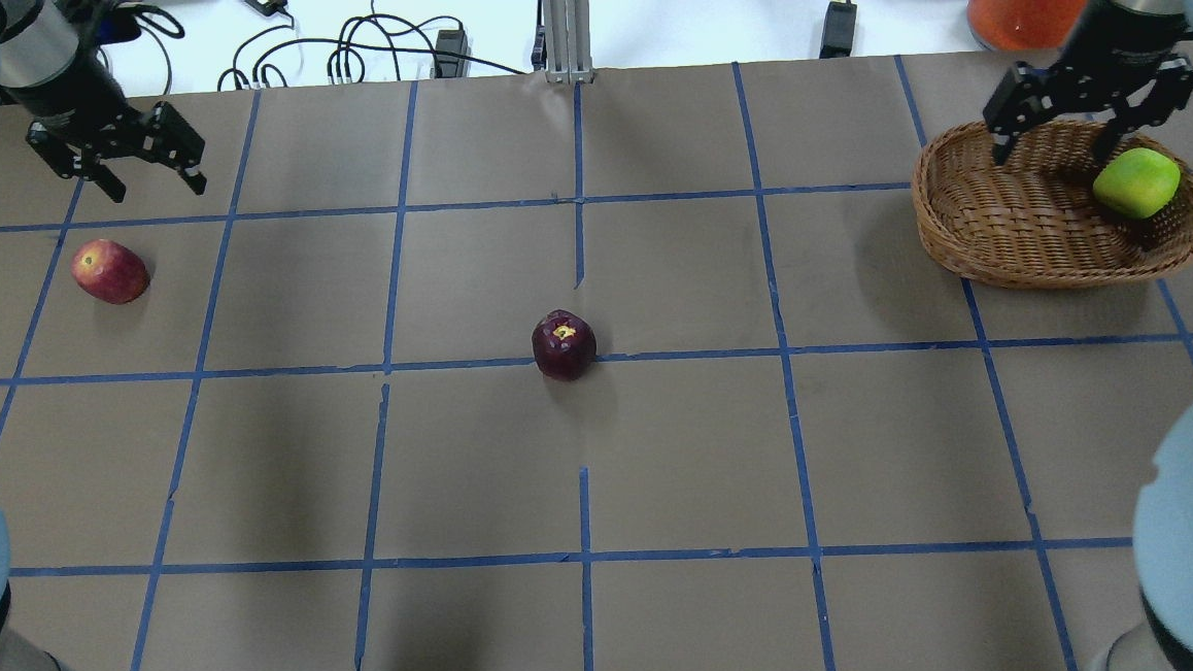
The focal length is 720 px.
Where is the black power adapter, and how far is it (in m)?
(839, 23), 1.172 m
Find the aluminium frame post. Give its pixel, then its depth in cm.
(567, 23), 97.3 cm
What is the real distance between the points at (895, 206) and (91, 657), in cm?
109.1
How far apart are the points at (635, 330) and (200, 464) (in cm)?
54.7
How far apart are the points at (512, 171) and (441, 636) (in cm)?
61.4
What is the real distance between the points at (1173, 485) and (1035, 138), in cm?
82.1
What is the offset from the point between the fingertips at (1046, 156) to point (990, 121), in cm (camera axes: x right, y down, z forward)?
-7.9, -1.9, -4.2
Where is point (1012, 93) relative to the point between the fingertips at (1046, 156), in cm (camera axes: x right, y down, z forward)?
-7.8, -3.2, -7.3
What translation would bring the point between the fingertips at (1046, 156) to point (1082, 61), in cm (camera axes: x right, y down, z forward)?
-4.7, -4.2, -11.4
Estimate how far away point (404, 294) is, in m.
0.941
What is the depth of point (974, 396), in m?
0.835
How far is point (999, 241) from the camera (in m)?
0.901
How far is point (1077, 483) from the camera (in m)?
0.794
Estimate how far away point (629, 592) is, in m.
0.768
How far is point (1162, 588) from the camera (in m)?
0.260
